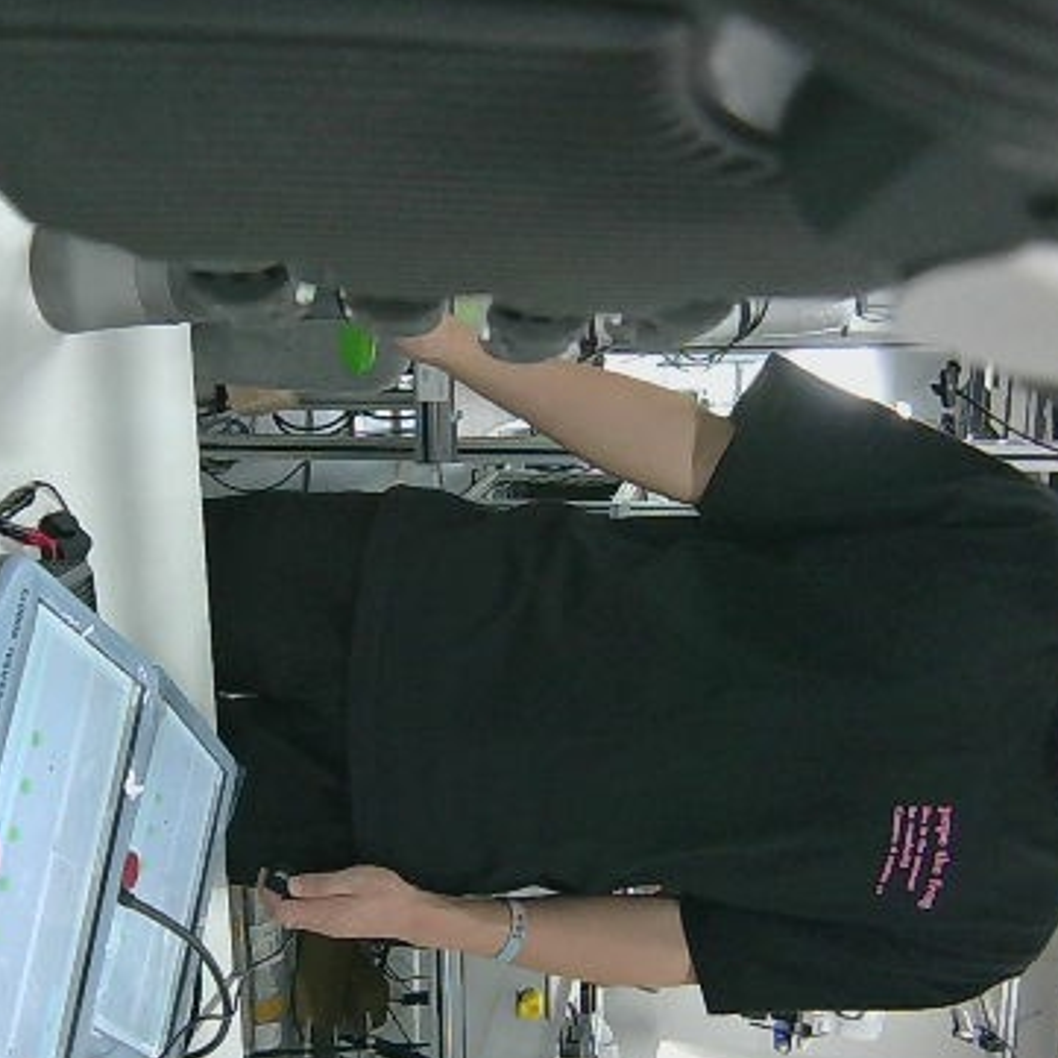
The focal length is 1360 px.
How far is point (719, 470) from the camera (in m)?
1.108
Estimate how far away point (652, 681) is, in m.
1.092
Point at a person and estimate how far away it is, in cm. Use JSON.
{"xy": [719, 719], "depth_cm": 108.1}
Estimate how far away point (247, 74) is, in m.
0.082
